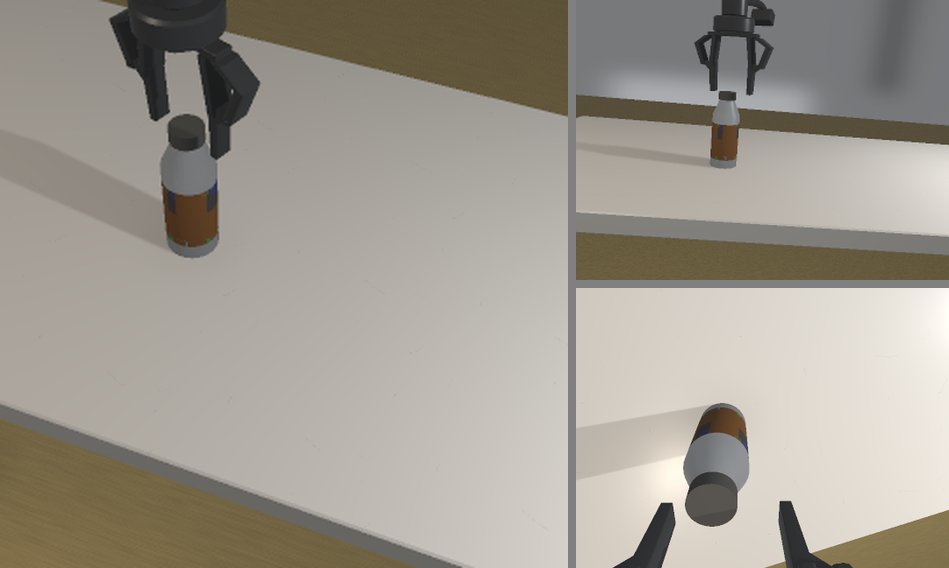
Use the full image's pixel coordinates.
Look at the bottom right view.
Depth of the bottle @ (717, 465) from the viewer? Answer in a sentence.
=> The image puts the bottle @ (717, 465) at a depth of 0.158m.
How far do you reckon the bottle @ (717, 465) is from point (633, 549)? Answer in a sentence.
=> In the real scene, the bottle @ (717, 465) and point (633, 549) are separated by 0.246m, point to point.
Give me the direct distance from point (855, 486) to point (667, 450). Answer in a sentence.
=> A string stretched from point (855, 486) to point (667, 450) would measure 0.220m.
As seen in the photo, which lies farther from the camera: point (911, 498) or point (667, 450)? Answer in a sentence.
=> Of point (911, 498) and point (667, 450), the one sitting further away is point (911, 498).
